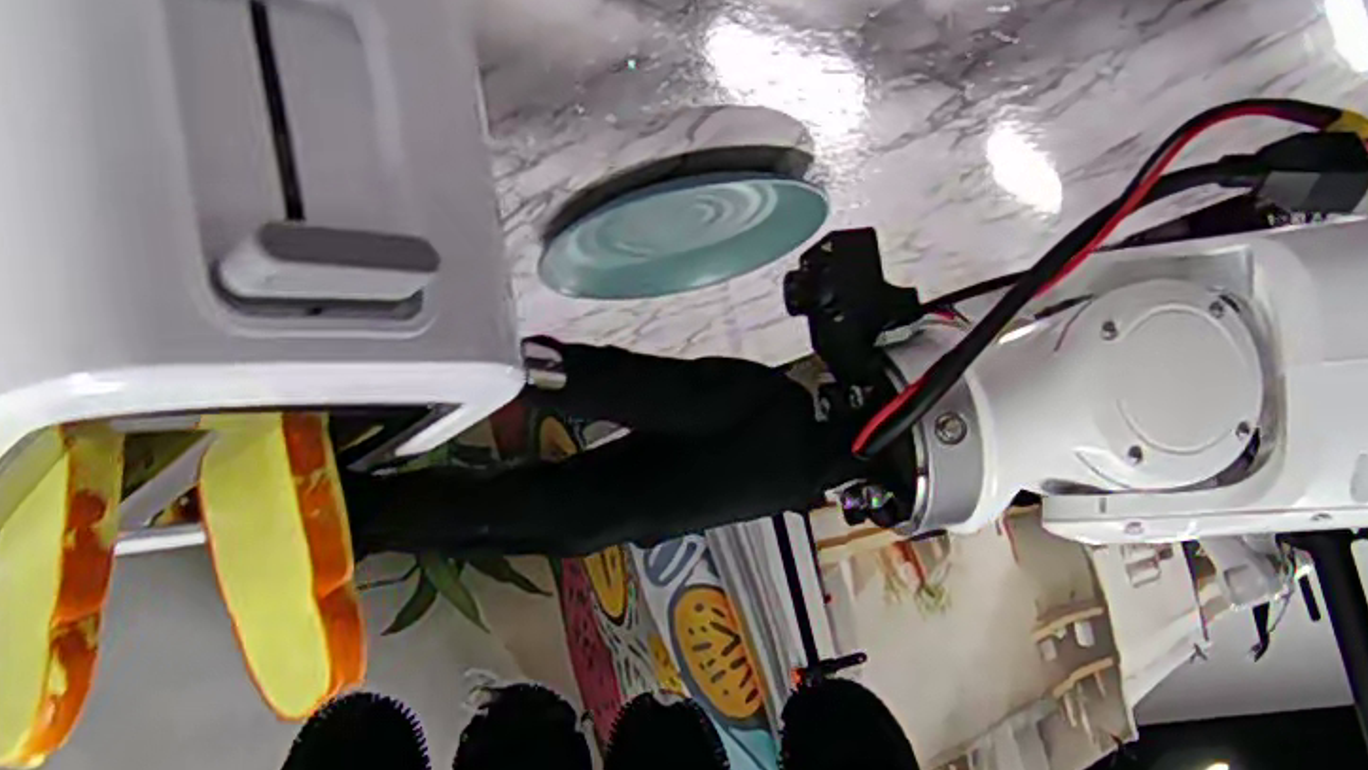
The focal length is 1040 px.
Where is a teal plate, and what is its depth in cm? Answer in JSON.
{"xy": [693, 231], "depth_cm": 65.8}
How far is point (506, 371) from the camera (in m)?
0.27
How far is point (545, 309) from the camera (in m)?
0.77
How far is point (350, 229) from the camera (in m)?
0.24
